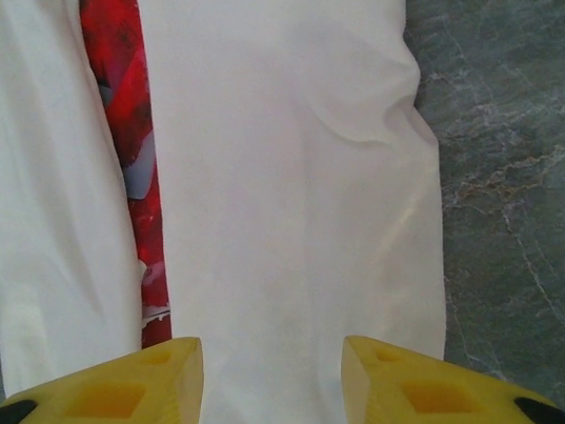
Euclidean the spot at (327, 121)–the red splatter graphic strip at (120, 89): 9.0 cm
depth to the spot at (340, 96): 13.2 cm
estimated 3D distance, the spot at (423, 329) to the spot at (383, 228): 3.3 cm
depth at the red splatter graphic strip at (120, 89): 16.6 cm
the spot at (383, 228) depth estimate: 13.0 cm
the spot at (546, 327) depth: 11.5 cm
